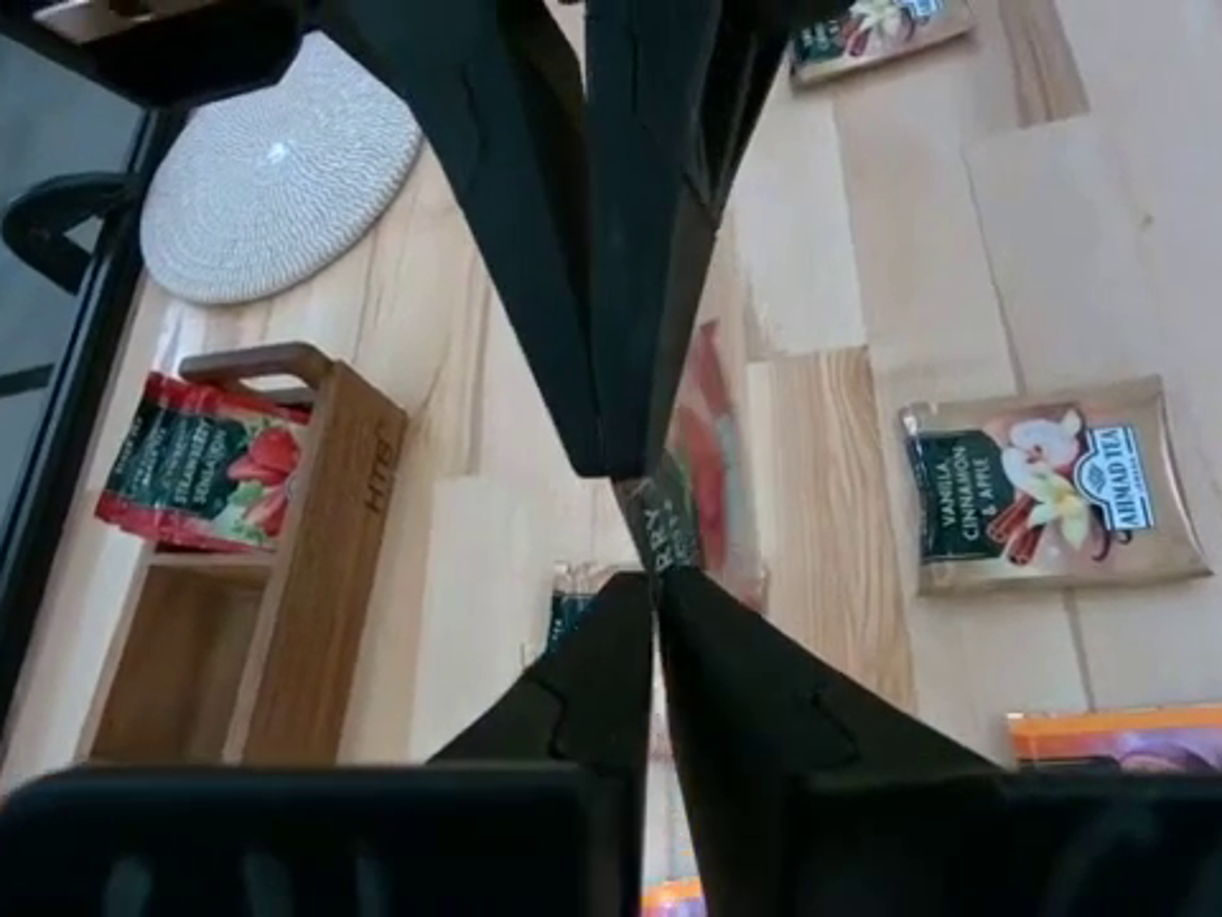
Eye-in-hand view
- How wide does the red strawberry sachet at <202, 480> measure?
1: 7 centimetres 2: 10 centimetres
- 1
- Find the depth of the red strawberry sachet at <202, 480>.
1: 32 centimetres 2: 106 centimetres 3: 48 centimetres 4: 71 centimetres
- 1
